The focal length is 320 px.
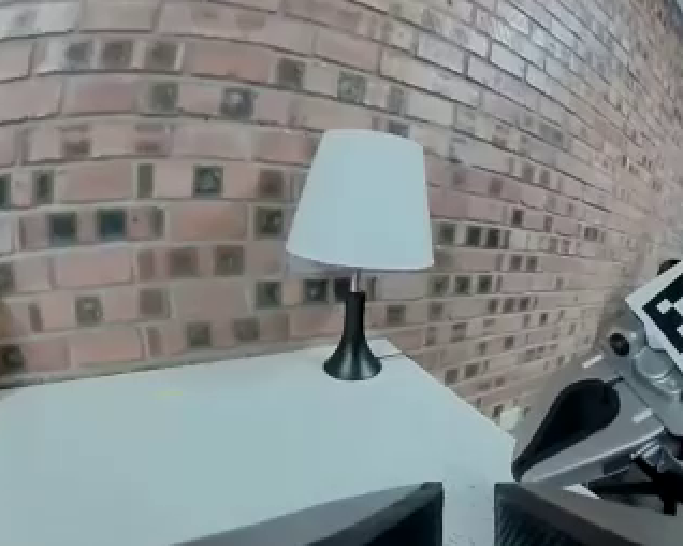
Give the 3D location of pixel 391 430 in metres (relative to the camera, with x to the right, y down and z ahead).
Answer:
(0.053, 0.194, 0.369)

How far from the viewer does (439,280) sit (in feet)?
2.25

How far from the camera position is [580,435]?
0.14 m

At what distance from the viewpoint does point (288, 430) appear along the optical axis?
37.5cm

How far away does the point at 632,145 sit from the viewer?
870 millimetres

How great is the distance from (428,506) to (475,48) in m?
0.79

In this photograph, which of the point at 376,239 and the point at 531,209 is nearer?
the point at 376,239

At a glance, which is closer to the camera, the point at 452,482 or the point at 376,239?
the point at 452,482

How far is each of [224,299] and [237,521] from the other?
351 millimetres

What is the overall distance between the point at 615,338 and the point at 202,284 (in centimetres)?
54.3

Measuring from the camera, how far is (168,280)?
51.0 centimetres

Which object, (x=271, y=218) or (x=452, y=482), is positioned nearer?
(x=452, y=482)

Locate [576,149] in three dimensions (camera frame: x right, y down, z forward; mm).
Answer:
(645, -396, 763)

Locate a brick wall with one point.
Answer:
(157, 44)

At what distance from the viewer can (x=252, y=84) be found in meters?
0.50

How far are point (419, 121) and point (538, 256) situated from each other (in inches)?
19.79

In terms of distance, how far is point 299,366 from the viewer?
1.772 ft

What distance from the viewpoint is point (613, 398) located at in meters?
0.15
